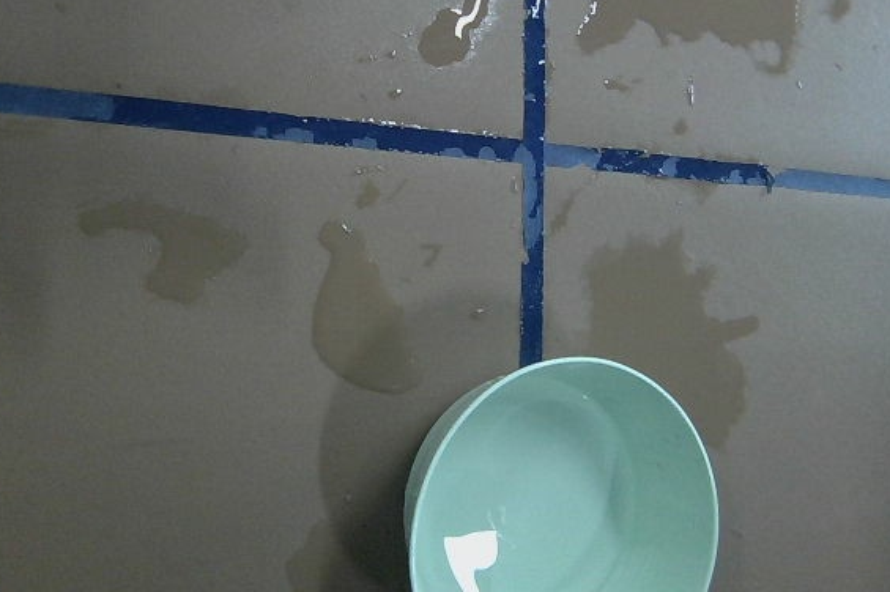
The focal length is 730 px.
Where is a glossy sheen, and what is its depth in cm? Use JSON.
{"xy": [473, 561], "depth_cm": 27.7}
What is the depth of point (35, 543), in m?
0.232
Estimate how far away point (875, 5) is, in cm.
38.5
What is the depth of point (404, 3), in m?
0.292
